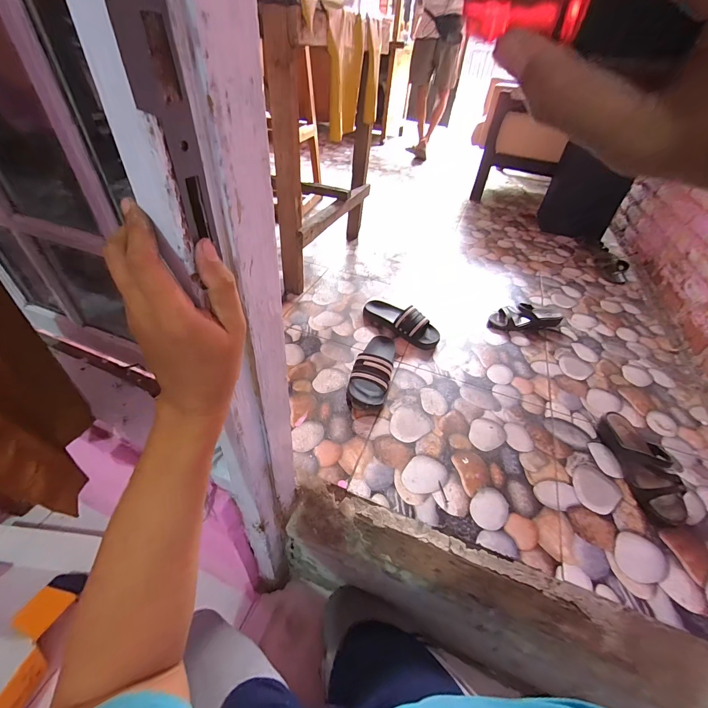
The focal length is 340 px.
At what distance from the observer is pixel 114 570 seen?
25.1 centimetres

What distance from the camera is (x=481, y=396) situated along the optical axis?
866 millimetres

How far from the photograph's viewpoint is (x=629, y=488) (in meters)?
0.699

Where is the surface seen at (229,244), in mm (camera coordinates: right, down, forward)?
(-97, -85, 260)

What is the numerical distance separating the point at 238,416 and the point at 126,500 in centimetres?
12.2

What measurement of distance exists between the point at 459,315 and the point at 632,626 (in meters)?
0.831

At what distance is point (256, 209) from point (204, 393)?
5.90 inches

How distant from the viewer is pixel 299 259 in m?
1.057

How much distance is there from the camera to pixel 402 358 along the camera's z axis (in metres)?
0.942

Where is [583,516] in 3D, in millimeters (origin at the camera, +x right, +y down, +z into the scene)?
(450, 319, 657)

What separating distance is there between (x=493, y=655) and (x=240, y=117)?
96.8 centimetres

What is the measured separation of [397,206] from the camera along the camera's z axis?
6.868ft

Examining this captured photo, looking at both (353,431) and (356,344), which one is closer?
(353,431)

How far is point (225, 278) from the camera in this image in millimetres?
247

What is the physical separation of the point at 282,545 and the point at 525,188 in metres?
2.695

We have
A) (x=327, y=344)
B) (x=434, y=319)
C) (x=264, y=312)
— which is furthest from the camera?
(x=434, y=319)

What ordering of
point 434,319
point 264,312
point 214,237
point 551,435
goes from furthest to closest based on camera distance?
point 434,319
point 551,435
point 264,312
point 214,237

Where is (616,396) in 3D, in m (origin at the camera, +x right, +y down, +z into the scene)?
(0.697, 0.112, 0.891)

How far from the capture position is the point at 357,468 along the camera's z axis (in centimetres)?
69.3

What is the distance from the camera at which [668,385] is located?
93.6 centimetres

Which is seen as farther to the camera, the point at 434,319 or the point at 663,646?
the point at 434,319

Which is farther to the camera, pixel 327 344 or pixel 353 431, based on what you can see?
pixel 327 344

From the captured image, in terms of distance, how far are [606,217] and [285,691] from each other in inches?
76.55
